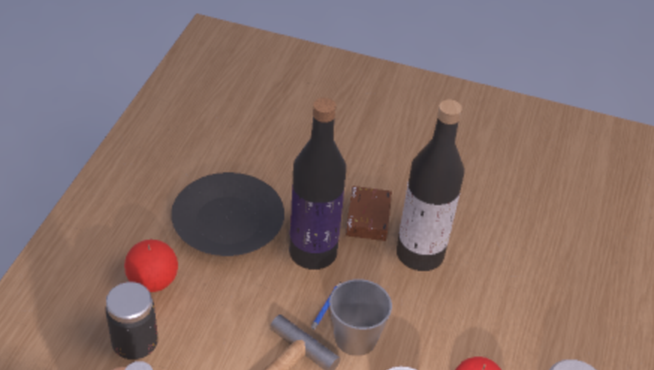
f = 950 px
camera-to-bottle located at <318, 193> distance: 4.4 feet
pixel <162, 279> range from camera: 4.5 feet
pixel <159, 243> range from camera: 4.5 feet
depth at pixel <118, 265>: 4.7 feet
point-to-point distance pixel <612, 336>–the bottle located at <318, 193>: 1.6 feet
viewer distance to pixel <386, 367>: 4.4 feet
3D distance between pixel <118, 265> and pixel <159, 243>: 0.3 feet
distance pixel <162, 279> to pixel <217, 240>: 0.5 feet
